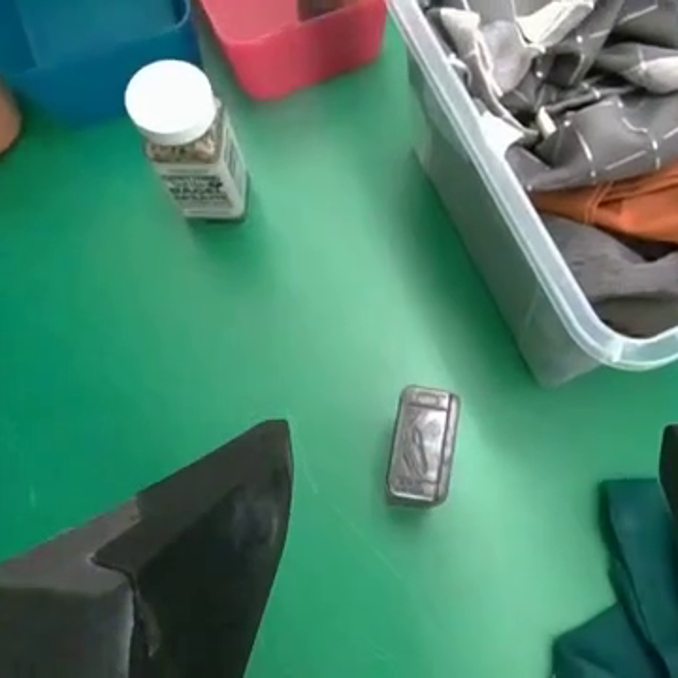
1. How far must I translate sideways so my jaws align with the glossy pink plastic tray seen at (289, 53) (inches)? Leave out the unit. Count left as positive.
4.1
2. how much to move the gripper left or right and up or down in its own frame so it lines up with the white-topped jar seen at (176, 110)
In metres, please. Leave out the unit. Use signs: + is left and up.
[0.143, 0.058]
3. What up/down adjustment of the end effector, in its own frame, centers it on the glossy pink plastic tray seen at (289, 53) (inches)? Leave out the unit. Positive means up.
3.8
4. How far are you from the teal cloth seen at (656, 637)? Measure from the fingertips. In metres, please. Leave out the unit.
0.309
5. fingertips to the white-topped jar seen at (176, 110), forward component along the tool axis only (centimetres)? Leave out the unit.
25.2
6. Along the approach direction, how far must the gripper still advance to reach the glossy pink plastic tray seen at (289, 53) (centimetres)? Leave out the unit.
36.9
